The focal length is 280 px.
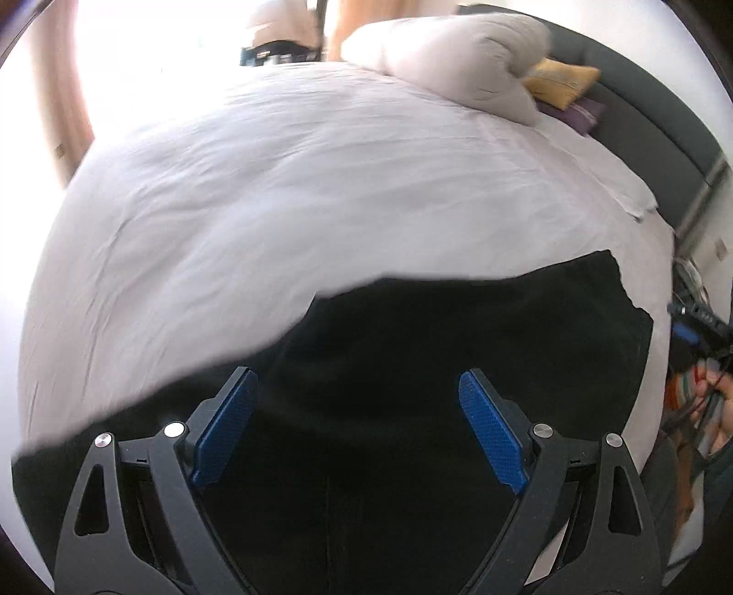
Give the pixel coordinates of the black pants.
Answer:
(458, 366)

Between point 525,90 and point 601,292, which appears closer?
point 601,292

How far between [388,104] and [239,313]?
703 mm

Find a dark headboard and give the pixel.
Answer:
[651, 115]

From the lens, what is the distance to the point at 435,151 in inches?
18.92

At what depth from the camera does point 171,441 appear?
0.200 ft

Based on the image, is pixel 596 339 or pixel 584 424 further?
pixel 596 339

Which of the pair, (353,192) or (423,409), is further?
(353,192)

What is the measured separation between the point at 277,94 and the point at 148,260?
65.0 cm

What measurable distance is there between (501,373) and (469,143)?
55.8 centimetres

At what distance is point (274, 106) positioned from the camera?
0.55 m

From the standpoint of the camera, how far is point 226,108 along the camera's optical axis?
531mm

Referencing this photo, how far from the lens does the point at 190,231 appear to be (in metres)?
0.27

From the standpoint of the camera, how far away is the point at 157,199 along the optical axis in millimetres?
298

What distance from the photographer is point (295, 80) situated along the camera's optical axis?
750 mm

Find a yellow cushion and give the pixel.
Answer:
(561, 83)

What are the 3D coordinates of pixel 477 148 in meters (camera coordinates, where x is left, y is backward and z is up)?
(-0.261, -0.543, 0.336)

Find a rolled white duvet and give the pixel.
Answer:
(449, 60)

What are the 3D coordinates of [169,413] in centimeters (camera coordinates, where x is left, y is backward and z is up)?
(14.1, -15.6, -8.7)

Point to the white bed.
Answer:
[321,192]

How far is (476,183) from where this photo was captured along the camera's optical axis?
0.43m

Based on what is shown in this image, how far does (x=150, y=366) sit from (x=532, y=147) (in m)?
1.02
